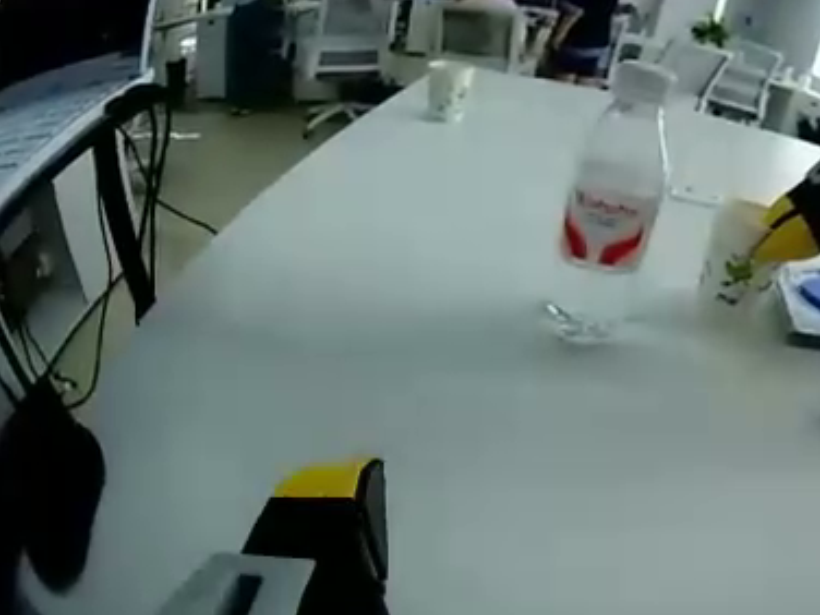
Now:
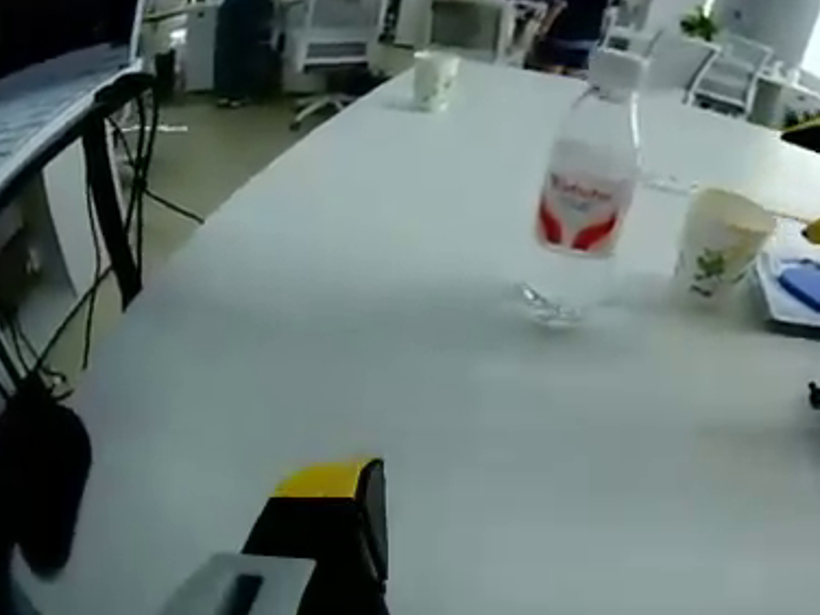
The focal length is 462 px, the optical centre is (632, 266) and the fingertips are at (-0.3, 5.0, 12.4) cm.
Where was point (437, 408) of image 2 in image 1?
[459, 426]
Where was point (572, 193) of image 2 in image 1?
[598, 209]
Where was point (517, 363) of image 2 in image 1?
[539, 377]
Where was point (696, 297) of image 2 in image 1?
[722, 307]
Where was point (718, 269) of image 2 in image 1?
[746, 274]
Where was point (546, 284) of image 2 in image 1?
[570, 300]
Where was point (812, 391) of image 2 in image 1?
out of view
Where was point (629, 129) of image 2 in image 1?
[657, 146]
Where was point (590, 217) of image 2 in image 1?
[617, 233]
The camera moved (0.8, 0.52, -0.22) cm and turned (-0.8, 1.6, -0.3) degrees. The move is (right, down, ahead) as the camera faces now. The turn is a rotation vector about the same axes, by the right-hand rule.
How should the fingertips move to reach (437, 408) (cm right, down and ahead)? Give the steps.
Same point in image 1: (459, 426)
Lens distortion: large, but it has little effect on this depth
With the camera's turn undone = (459, 426) rotated by (0.8, -1.6, 0.3) degrees = (444, 420)
Disparity in y = 420 - 408 = 12 px
Pixels from centre = 420 - 266 = 154 px
Depth = (focal length * move down - pixels from centre * move ahead) / disparity = (462 * 0.52 - 154 * (-0.22)) / 12 = (240.24 - (-33.88)) / 12 = 274.12 / 12 = 22.8 cm
Right of the camera: about -10.7 cm
Down from the camera: about 7.8 cm
Offset = (right, down, depth) - fingertips = (-10.7, 7.8, 22.8) - (-0.3, 5.0, 12.4) = (-10.4, 2.8, 10.4) cm
Between the fingers? no
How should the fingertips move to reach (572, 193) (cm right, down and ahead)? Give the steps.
Same point in image 1: (598, 209)
Lens distortion: too large to triangulate
Depth by eye: about 24.9 cm
Right of the camera = (x - centre x) * depth / focal length = (572 - 632) * 24.9 / 462 = -3.2 cm
Down from the camera = (y - centre y) * depth / focal length = (193 - 266) * 24.9 / 462 = -3.9 cm
Offset = (right, down, depth) - fingertips = (-3.2, -3.9, 24.9) - (-0.3, 5.0, 12.4) = (-2.9, -8.9, 12.5) cm
Between the fingers? no
